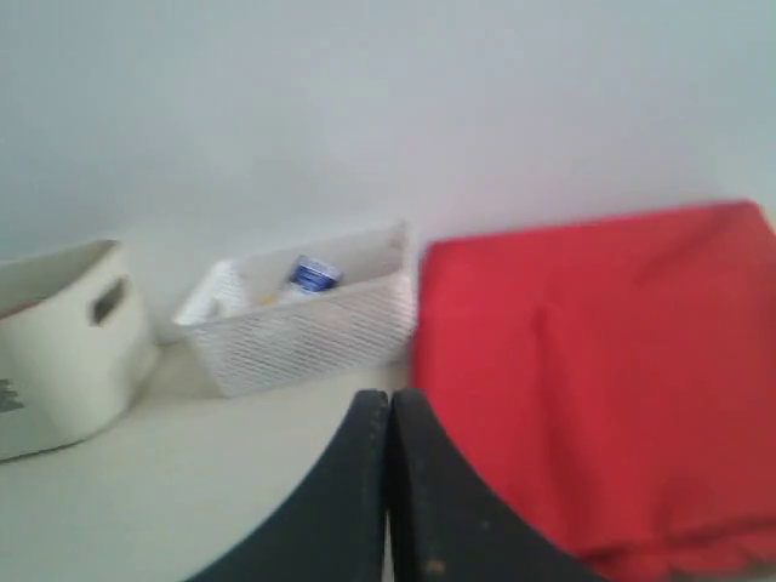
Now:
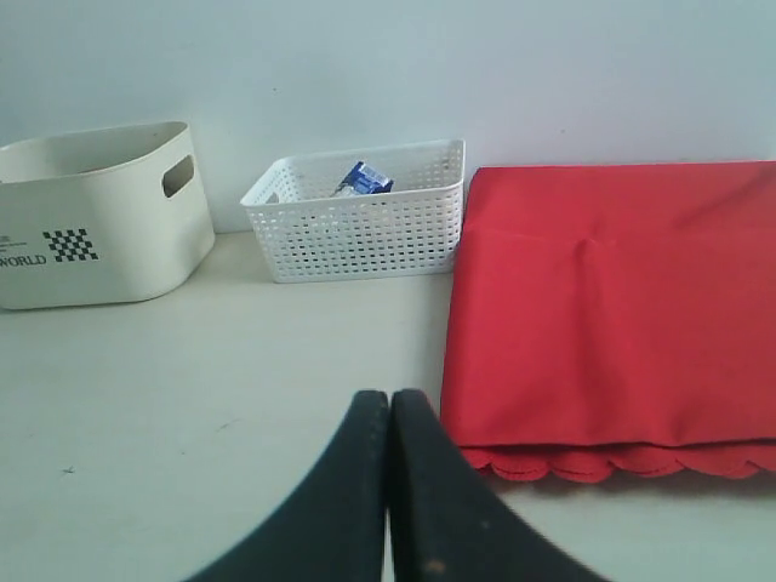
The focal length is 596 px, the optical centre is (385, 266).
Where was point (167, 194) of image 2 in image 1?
[98, 319]
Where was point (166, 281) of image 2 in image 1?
[102, 416]
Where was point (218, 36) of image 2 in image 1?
[136, 148]
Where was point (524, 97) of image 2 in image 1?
[458, 168]
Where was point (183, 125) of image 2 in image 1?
[111, 243]
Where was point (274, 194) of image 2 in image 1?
[217, 301]
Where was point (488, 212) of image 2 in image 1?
[439, 291]
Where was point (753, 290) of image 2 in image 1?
[721, 345]
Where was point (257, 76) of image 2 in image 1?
[182, 182]
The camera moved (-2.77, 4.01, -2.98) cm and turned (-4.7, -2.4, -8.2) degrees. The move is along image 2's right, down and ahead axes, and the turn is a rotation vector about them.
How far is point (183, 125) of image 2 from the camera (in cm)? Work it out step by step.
In image 1: (111, 243)
Lens distortion: small
With the camera's turn undone = (111, 243) rotated by (4.7, 2.4, 8.2) degrees = (148, 158)
Disparity in x = 148 - 183 = -35 px
Pixels from centre = 148 - 385 = -237 px
Depth = (focal length * move right - pixels from centre * move ahead) / disparity = (596 * (-2.77) - (-237) * (-2.98)) / (-35) = (-1650.92 - 706.26) / (-35) = -2357.18 / (-35) = 67.3 cm
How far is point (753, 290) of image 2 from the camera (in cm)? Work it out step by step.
In image 1: (721, 345)
Lens distortion: small
With the camera's turn undone = (721, 345) rotated by (4.7, 2.4, 8.2) degrees = (739, 347)
Disparity in y = 347 - 290 = 57 px
Pixels from centre = 347 - 266 = 81 px
Depth = (focal length * move down - pixels from centre * move ahead) / disparity = (596 * 4.01 - 81 * (-2.98)) / 57 = (2389.96 - (-241.38)) / 57 = 2631.34 / 57 = 46.2 cm
